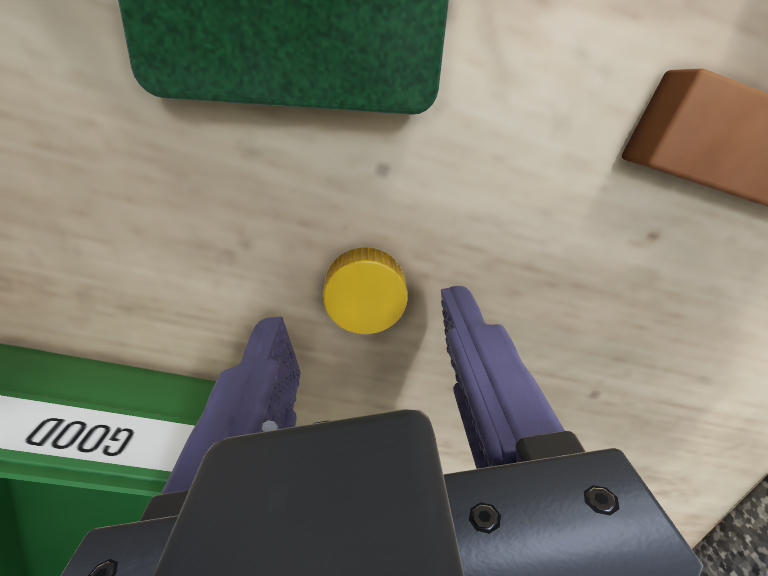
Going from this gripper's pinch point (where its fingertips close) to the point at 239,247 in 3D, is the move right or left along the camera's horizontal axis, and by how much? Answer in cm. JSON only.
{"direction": "left", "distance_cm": 5.9}

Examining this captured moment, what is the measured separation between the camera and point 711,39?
0.153 metres

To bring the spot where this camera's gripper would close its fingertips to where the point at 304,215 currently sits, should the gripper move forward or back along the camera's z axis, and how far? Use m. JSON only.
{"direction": "forward", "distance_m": 0.019}

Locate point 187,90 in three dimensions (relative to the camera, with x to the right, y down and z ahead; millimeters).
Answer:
(-61, -61, 124)

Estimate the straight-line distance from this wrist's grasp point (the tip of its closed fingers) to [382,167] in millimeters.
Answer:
69

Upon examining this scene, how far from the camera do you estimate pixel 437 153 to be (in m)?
0.167

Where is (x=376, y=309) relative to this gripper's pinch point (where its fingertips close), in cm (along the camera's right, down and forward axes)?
(0.3, -0.8, 2.4)

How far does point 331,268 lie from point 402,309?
3.8cm

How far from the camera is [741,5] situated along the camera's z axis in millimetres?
149

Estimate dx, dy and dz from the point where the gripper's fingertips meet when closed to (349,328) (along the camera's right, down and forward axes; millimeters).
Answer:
(-9, 1, 28)

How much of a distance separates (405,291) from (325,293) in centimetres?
3.5

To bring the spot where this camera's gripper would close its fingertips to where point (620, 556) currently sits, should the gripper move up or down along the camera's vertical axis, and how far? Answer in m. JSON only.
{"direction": "down", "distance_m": 0.019}

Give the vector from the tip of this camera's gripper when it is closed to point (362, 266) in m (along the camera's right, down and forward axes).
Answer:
(-0.003, -0.027, 0.014)

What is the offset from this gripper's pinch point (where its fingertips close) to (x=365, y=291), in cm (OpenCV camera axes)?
(-0.2, -1.6, 2.0)

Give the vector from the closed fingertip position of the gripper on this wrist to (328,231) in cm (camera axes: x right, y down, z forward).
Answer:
(-1.9, -4.3, 2.3)

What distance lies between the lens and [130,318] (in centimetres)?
19.5

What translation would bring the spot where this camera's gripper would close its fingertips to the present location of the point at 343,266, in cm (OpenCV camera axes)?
(-1.1, -2.7, 1.4)

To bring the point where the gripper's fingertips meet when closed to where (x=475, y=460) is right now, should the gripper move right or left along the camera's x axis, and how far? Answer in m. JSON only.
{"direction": "right", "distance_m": 0.032}

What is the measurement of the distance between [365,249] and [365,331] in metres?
0.038

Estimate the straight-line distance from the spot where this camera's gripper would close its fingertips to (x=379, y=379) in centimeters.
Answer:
7.1
